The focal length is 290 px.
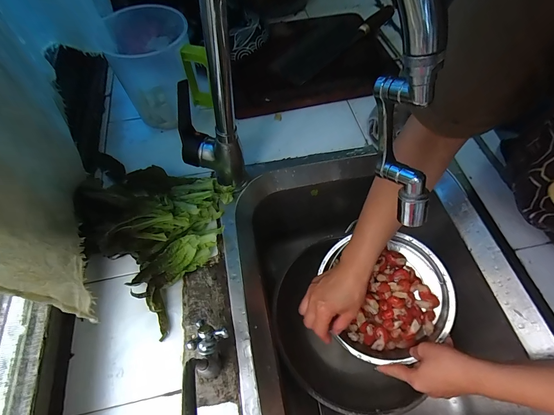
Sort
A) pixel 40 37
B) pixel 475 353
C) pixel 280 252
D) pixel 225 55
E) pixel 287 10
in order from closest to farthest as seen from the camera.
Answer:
pixel 225 55 < pixel 40 37 < pixel 475 353 < pixel 280 252 < pixel 287 10

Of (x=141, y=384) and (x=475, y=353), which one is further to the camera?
(x=475, y=353)

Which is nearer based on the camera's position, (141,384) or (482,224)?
(141,384)

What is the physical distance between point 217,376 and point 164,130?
0.410m

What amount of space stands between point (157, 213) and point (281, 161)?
21.3cm

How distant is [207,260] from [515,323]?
0.418 meters

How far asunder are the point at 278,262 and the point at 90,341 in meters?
0.349

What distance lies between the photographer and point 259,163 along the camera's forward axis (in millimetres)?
486

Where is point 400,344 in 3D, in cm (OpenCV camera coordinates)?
(21.1, 23.4, 49.5)

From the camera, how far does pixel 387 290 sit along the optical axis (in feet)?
1.702

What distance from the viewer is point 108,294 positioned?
387 mm

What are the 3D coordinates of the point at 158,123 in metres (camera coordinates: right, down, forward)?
(-0.211, -0.151, 0.519)

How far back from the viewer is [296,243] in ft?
2.064

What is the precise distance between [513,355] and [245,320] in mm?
428

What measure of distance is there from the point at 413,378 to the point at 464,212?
254 mm

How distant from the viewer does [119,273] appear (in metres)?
0.399

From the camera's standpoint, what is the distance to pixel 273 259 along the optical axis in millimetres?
612

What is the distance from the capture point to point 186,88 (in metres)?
0.383

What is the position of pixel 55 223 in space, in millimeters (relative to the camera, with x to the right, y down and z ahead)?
(-251, 18, 330)

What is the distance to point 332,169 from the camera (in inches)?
19.22

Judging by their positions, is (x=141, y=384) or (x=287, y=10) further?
(x=287, y=10)

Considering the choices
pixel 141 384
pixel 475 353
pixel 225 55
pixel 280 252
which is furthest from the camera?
pixel 280 252

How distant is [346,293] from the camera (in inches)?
16.23
